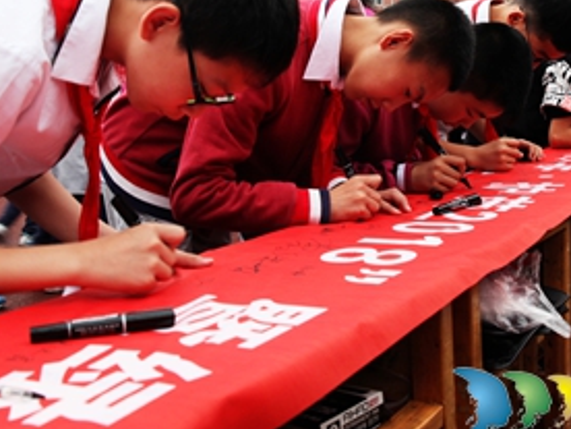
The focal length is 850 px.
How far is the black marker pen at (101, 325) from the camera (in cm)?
91.7
